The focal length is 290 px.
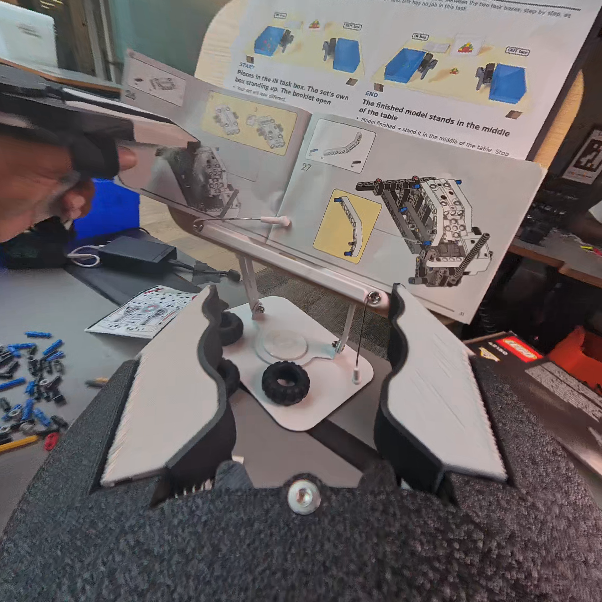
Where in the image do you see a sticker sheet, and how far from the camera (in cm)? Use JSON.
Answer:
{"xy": [143, 313], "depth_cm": 38.7}

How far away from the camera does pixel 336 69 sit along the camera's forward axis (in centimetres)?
26.1

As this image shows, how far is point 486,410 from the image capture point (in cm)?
7.0

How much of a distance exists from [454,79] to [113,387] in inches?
11.87

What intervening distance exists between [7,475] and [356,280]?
327 mm

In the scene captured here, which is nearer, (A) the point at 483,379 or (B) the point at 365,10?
(A) the point at 483,379

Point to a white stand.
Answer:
[298,362]

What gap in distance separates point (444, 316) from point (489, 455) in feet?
0.648

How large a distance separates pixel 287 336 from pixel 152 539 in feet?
1.205

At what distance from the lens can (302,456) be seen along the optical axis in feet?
0.923

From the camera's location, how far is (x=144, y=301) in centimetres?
41.7

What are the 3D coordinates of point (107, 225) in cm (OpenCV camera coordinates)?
(-37.8, -14.4, 57.9)

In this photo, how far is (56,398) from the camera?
283 millimetres

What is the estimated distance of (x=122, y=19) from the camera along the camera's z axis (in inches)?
177.78

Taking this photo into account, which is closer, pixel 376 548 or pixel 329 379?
pixel 376 548

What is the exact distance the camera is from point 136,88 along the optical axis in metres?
0.312

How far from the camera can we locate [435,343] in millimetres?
93

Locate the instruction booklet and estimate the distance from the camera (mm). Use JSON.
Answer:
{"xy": [390, 207], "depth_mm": 245}

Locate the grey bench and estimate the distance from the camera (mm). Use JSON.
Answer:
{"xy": [21, 303], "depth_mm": 390}

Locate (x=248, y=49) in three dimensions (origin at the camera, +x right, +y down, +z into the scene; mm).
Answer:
(-50, -241, 289)
